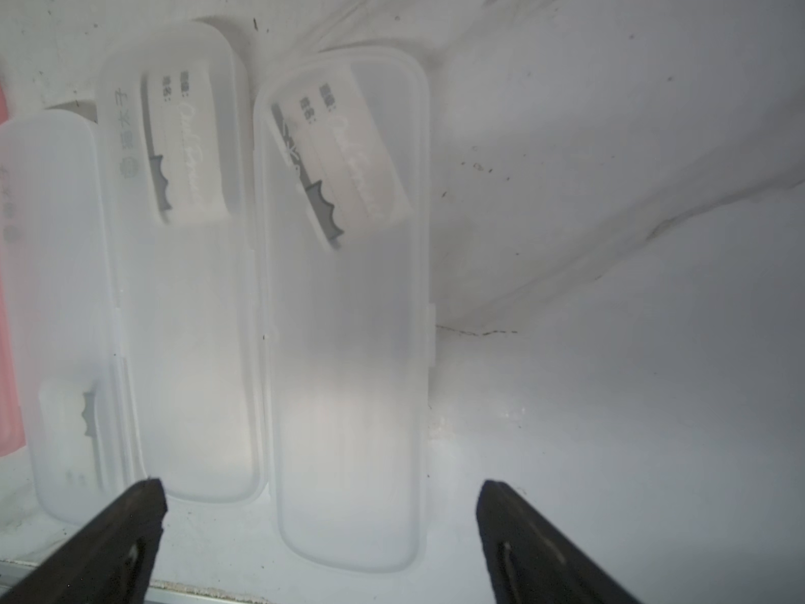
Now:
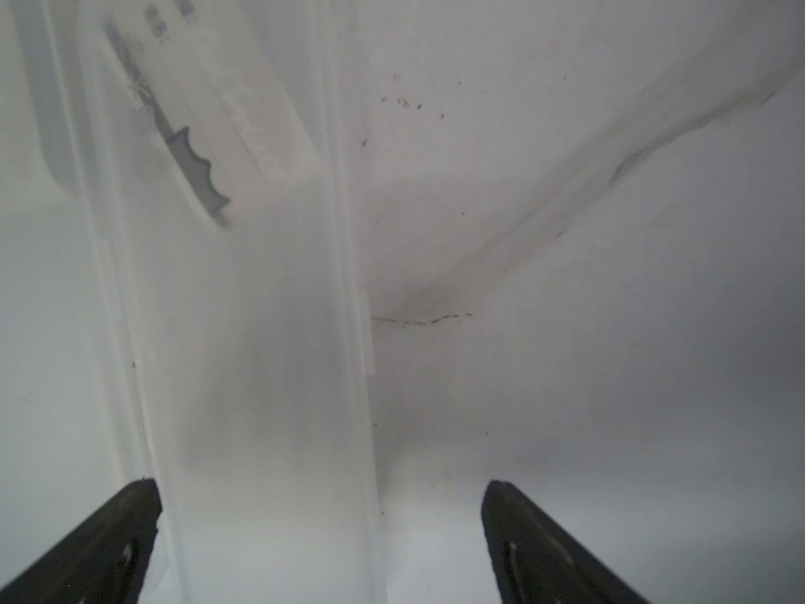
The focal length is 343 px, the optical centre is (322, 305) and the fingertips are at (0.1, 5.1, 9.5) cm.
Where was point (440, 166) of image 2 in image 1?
[502, 216]
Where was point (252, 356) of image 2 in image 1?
[345, 343]
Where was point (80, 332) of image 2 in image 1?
[229, 311]
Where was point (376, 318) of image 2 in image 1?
[439, 326]
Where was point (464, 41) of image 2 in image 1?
[532, 124]
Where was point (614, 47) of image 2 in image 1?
[658, 137]
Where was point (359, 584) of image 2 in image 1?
[405, 527]
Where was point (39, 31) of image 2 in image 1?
[230, 111]
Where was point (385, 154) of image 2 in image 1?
[459, 203]
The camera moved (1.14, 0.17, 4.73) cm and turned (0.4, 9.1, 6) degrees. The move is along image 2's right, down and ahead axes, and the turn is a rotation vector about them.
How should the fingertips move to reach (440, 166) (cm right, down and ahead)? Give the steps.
In image 1: (502, 216)
Lens distortion: small
With the camera's turn undone = (502, 216) rotated by (-0.4, -9.1, -6) degrees = (428, 210)
Disparity in y = 210 - 166 = 44 px
Pixels from centre = 210 - 305 = -95 px
Depth = (focal length * move down - pixels from centre * move ahead) / disparity = (343 * 0.17 - (-95) * 4.73) / 44 = (58.31 - (-449.35)) / 44 = 507.66 / 44 = 11.5 cm
Right of the camera: about 4.0 cm
Down from the camera: about -4.3 cm
Offset = (right, down, depth) - fingertips = (4.0, -4.3, 11.5) - (0.1, 5.1, 9.5) = (3.9, -9.4, 2.0) cm
Between the fingers? no
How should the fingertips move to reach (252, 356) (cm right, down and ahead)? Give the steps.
In image 1: (345, 343)
Lens distortion: small
With the camera's turn undone = (345, 343) rotated by (-0.4, -9.1, -6) degrees = (294, 346)
Disparity in x = 294 - 252 = 42 px
Pixels from centre = 294 - 322 = -28 px
Depth = (focal length * move right - pixels from centre * move ahead) / disparity = (343 * 1.14 - (-28) * 4.73) / 42 = (391.02 - (-132.44)) / 42 = 523.46 / 42 = 12.5 cm
Right of the camera: about -2.6 cm
Down from the camera: about 1.7 cm
Offset = (right, down, depth) - fingertips = (-2.6, 1.7, 12.5) - (0.1, 5.1, 9.5) = (-2.7, -3.4, 3.0) cm
Between the fingers? no
